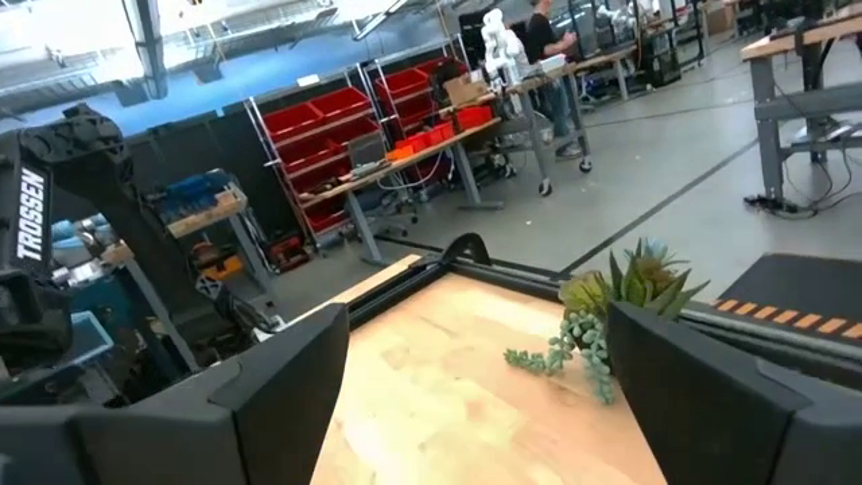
The lateral shift required before the jaws line up with the plant @ (648, 287) is 15.7 cm right.
The forward distance from the fingertips along the gripper's pointing direction to the plant @ (648, 287) is 20.8 cm.
